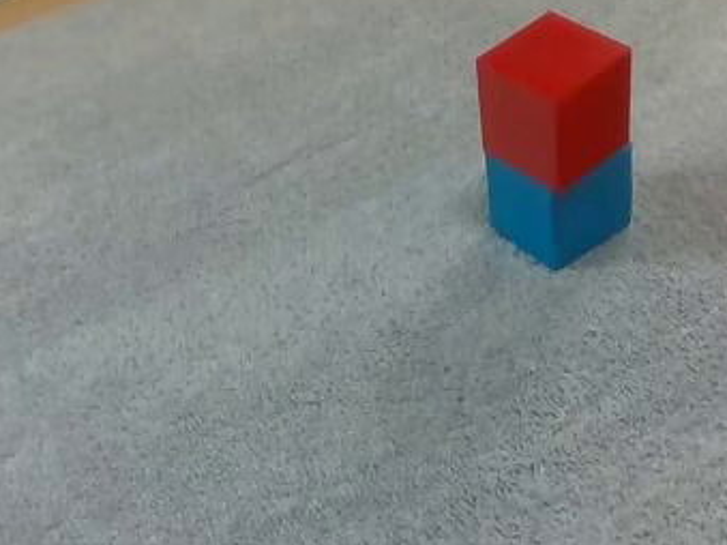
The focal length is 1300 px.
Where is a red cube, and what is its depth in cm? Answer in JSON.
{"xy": [556, 82], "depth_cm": 44.2}
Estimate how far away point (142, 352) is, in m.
0.486
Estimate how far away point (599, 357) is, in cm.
46.1
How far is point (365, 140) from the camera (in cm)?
56.7
